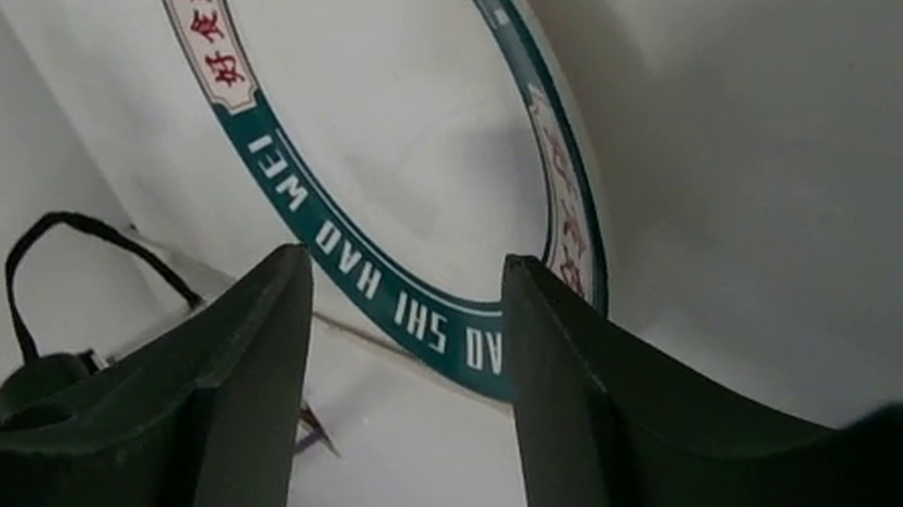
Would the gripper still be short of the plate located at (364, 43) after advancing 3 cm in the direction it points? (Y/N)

Y

